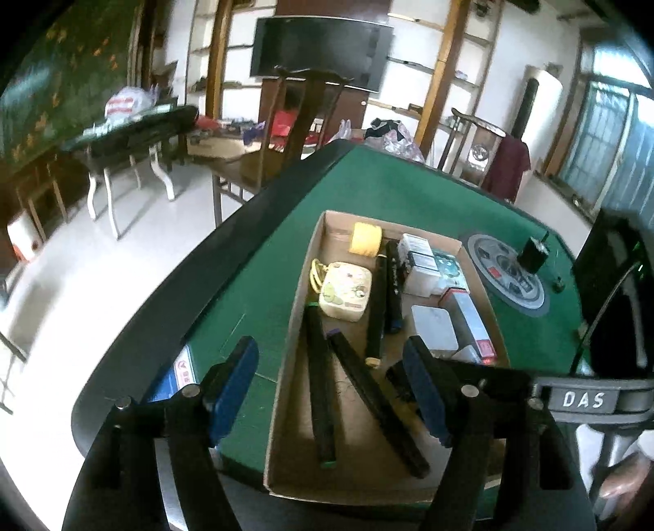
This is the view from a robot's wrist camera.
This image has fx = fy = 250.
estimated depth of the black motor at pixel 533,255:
14.2 in.
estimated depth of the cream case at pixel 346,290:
9.1 in.
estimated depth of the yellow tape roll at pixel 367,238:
11.0 in.
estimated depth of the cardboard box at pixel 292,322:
7.1 in.
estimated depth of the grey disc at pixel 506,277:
13.5 in.
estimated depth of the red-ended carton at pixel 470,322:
8.7 in.
